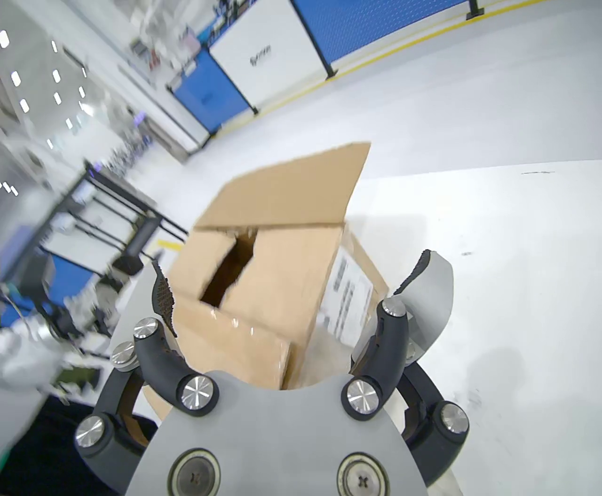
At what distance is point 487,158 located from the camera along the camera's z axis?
40.23 inches

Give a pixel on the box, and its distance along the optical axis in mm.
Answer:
(264, 282), 239 mm

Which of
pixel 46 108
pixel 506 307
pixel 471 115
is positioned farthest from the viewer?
pixel 46 108

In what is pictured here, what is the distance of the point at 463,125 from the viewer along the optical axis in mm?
1193

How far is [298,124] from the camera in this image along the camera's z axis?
2.452 meters

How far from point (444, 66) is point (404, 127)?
2.116ft

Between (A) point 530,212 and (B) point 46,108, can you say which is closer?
(A) point 530,212

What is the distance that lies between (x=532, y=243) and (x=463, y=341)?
0.457ft

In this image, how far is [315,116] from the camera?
231.2cm

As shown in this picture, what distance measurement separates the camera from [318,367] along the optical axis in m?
0.181

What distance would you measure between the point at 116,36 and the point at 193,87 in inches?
44.19

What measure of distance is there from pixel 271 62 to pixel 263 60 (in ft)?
0.345

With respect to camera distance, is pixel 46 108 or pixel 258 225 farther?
pixel 46 108

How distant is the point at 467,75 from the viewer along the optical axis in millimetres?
1356

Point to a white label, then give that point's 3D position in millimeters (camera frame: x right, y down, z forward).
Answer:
(345, 294), at (53, 51, 215)

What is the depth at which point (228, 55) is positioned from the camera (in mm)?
2897

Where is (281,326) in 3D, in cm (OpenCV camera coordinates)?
(-0.7, 7.4, 19.7)

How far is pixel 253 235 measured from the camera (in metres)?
0.312

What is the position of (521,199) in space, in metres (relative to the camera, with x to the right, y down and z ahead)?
(0.297, -0.054, 0.268)
